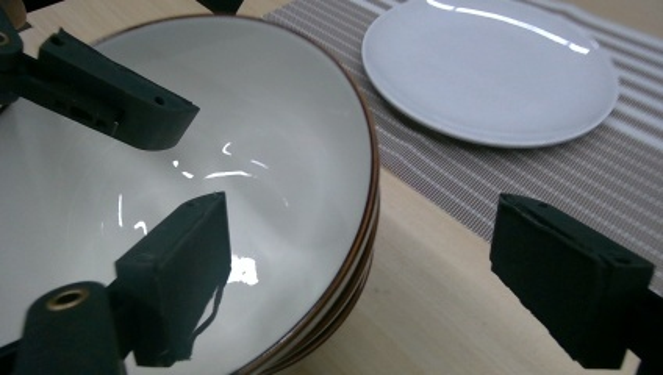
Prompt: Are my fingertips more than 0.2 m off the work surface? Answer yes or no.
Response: no

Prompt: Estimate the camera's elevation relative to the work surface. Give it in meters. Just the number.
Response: 0.188

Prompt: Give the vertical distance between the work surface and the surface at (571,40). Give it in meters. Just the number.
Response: 0.016

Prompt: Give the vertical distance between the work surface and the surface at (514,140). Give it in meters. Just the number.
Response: 0.017

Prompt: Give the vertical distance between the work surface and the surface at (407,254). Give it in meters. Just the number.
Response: 0.000

